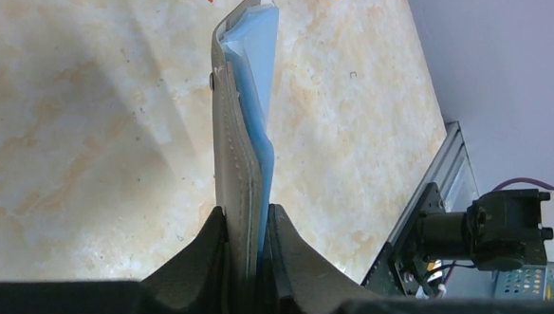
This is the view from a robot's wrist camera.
What's the distance to the surface at (452, 202) from the camera position in millimeters? A rough figure will do. Answer in a sentence.
Answer: From where the picture was taken, the surface at (452, 202) is about 705 mm away.
What's the depth to the surface at (209, 110) in millimeters? A rough figure will do. Answer in a sentence.
Answer: Relative to the camera, the surface at (209, 110) sits at a depth of 306 mm.
I'm wondering how far the surface at (341, 134) is from the surface at (209, 110). I need it in millimeters. A rough figure will do. Answer in a sentence.
Answer: Between the surface at (209, 110) and the surface at (341, 134), the distance is 195 mm.
the depth at the surface at (502, 128) in millimeters? A rough figure will do. Answer in a sentence.
Answer: The photo places the surface at (502, 128) at a depth of 761 mm.
From the camera, how far is the surface at (295, 84) in millimeters? A rough figure will do. Answer in a sentence.
Answer: Looking through the camera, the surface at (295, 84) is about 401 mm away.
closer one? the surface at (487, 98) / the surface at (341, 134)
Answer in a sentence.
Answer: Between the surface at (341, 134) and the surface at (487, 98), the nearer to the camera turns out to be the surface at (341, 134).
How far is the surface at (341, 2) from where the picture was taken in millimeters? A rough figure will do. Answer in a sentence.
Answer: The z-distance from the camera to the surface at (341, 2) is 503 mm.
